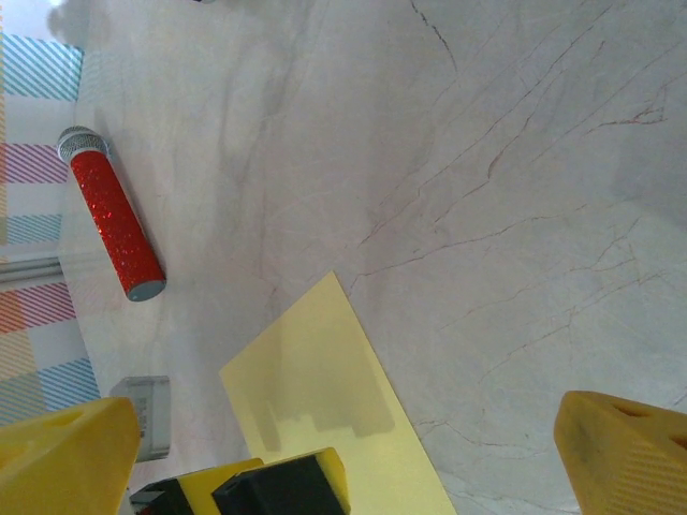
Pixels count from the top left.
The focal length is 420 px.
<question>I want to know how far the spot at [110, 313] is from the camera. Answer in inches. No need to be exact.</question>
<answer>24 inches.</answer>
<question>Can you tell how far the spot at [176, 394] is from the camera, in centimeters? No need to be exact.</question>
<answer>46 centimeters.</answer>
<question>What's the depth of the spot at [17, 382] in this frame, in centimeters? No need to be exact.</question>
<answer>74 centimeters.</answer>
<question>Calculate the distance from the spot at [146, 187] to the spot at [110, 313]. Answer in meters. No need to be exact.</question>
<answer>0.27 meters.</answer>
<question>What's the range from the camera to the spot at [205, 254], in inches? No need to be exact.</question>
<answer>14 inches.</answer>
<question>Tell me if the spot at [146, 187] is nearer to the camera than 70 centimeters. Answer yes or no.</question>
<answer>Yes.</answer>
